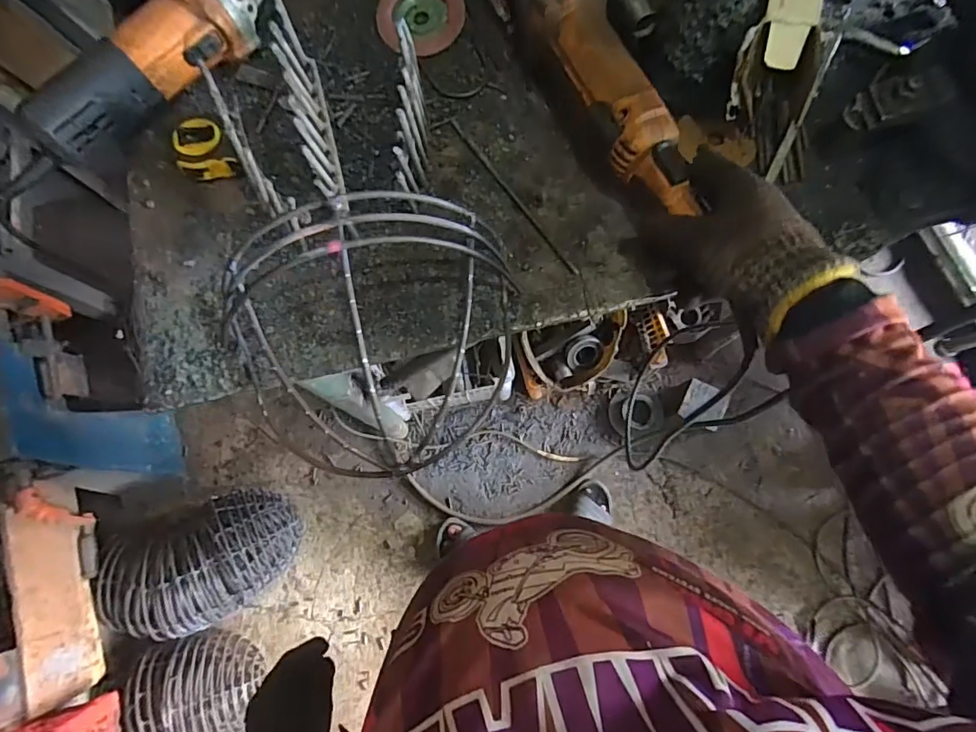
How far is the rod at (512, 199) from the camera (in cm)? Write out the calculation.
Endpoints: (448, 118), (577, 275)
Real span ≈ 19.2 cm
Span in the image = sqrt((577 - 448)^2 + (275 - 118)^2) = 203 px
Focal length ≈ 510 px
Distance from the camera = focal length * real span / span in the image = 510 * 19.2 / 203 = 48.2 cm
